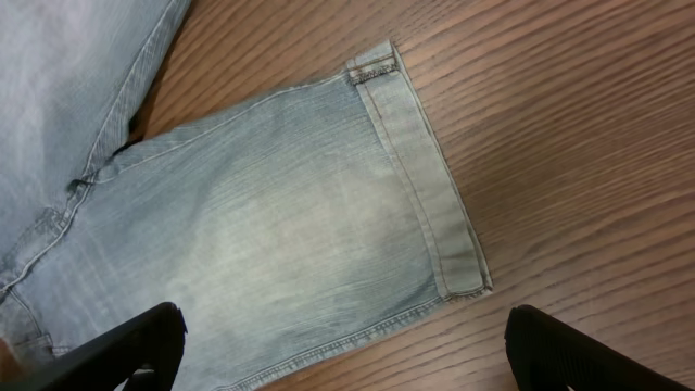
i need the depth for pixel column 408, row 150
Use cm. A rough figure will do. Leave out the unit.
26
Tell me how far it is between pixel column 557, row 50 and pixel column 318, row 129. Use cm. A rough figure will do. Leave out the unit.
17
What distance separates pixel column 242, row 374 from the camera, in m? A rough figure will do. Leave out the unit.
0.34
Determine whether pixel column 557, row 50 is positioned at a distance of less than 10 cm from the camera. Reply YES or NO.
NO
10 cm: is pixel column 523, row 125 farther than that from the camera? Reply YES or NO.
YES
